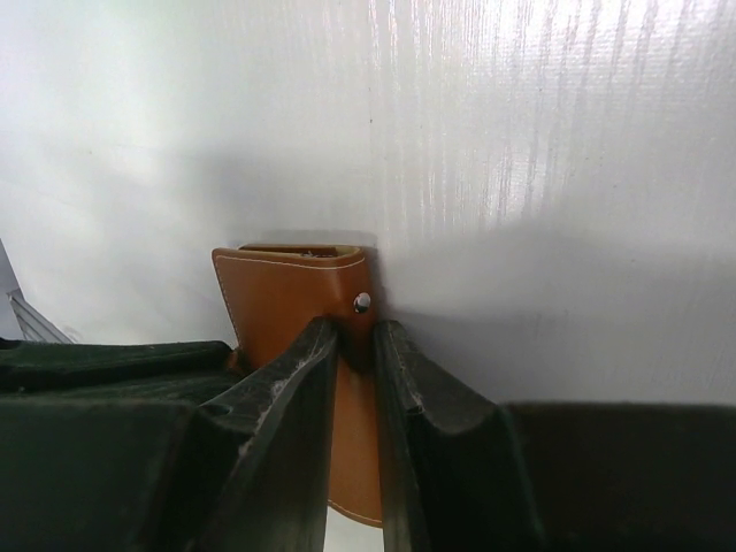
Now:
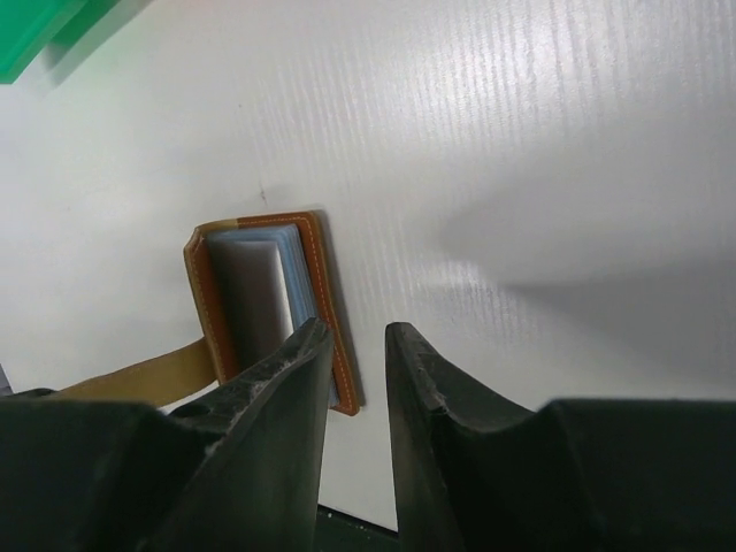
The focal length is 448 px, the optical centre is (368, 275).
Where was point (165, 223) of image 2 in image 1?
[219, 229]
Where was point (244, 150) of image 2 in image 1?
[365, 188]
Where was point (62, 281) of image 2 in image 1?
[81, 231]
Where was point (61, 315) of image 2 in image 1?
[77, 264]
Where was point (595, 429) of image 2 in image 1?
on the gripper
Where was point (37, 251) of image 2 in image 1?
[53, 187]
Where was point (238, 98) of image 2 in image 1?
[376, 108]
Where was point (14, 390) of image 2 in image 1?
[25, 305]
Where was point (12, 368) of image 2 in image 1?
[23, 285]
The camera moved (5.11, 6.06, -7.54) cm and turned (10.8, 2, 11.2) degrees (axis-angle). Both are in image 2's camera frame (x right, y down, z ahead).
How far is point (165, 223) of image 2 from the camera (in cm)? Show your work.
Same point in image 1: (219, 229)
Lens distortion: small
Corrected for the turn = (219, 229) rotated by (-10.8, -2, -11.2) degrees = (203, 345)
Parallax in y = 345 − 223 = 122 px
Pixels from centre = 345 − 275 = 70 px
Depth = (focal length × move down − pixels from centre × move ahead) / parallax = (448 × 6.06 − 70 × (-7.54)) / 122 = (2714.88 − (-527.8)) / 122 = 3242.68 / 122 = 26.6 cm
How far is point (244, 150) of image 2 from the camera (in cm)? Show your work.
Same point in image 1: (365, 188)
Lens distortion: small
Corrected for the turn = (365, 188) rotated by (-10.8, -2, -11.2) degrees = (341, 277)
Parallax in y = 277 − 150 = 127 px
Pixels from centre = 277 − 275 = 2 px
Depth = (focal length × move down − pixels from centre × move ahead) / parallax = (448 × 6.06 − 2 × (-7.54)) / 127 = (2714.88 − (-15.08)) / 127 = 2729.96 / 127 = 21.5 cm
